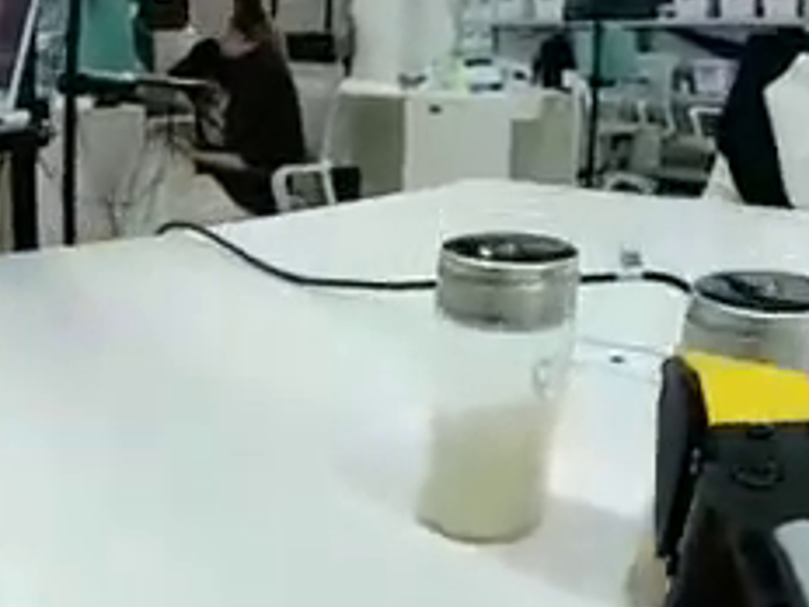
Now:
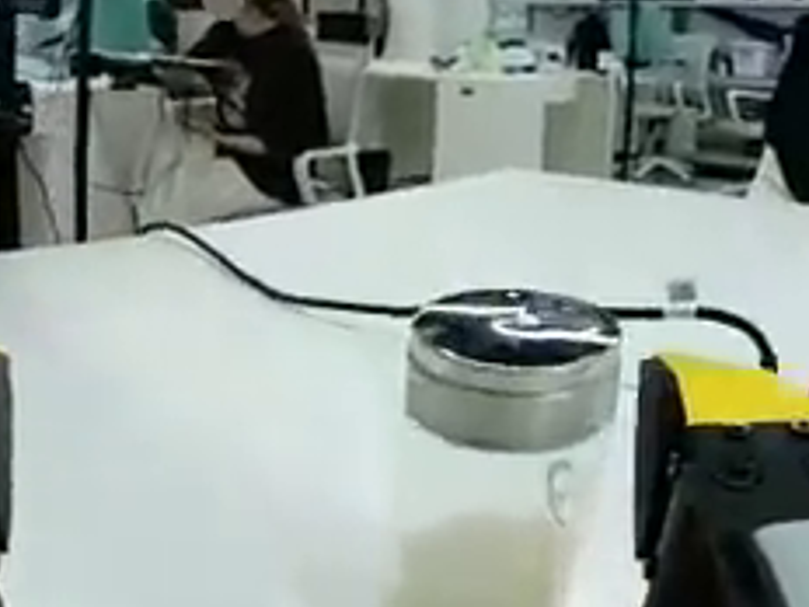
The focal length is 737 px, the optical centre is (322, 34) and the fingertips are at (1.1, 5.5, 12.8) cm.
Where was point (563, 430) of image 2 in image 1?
[543, 314]
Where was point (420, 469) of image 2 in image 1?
[443, 365]
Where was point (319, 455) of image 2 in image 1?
[345, 392]
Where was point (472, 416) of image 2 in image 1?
[481, 302]
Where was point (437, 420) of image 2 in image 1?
[458, 306]
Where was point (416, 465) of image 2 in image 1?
[440, 362]
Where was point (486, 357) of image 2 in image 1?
[490, 259]
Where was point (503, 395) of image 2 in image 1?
[501, 284]
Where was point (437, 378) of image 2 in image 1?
[458, 276]
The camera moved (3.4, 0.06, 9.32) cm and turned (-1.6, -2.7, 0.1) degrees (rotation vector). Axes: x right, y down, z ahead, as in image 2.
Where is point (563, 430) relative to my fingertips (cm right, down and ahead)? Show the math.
Same point in image 1: (543, 314)
Lens distortion: too large to triangulate
Depth ≈ 14.1 cm
Right of the camera ≈ 5.4 cm
Down from the camera ≈ 8.9 cm
From the fingertips = (right, down, depth) − fingertips = (5.4, 8.9, 14.1) − (1.1, 5.5, 12.8) = (4.3, 3.4, 1.3) cm
Would closing now pinch that exact spot? no
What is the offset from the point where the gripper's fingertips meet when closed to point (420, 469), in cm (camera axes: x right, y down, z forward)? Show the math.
Same point in image 1: (443, 365)
Lens distortion: too large to triangulate
Depth ≈ 15.8 cm
Right of the camera ≈ 2.4 cm
Down from the camera ≈ 10.8 cm
From the fingertips = (right, down, depth) − fingertips = (2.4, 10.8, 15.8) − (1.1, 5.5, 12.8) = (1.3, 5.3, 3.0) cm
Would closing now pinch that exact spot? no
